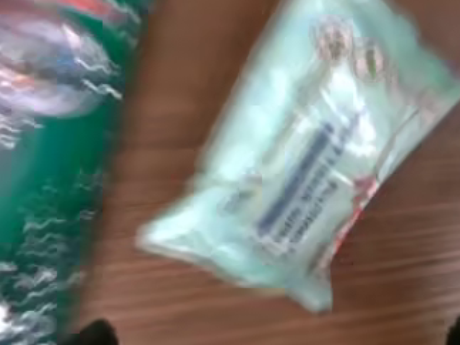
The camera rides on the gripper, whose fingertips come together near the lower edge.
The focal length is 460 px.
What's the left/right, up/down, in/out move that gets the jaws onto the pale mint packet at pixel 306,137 in centimeters? Format: JSON Count right and down and forward as positive.
=> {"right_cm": 0.8, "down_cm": -1.1, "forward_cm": 8.9}
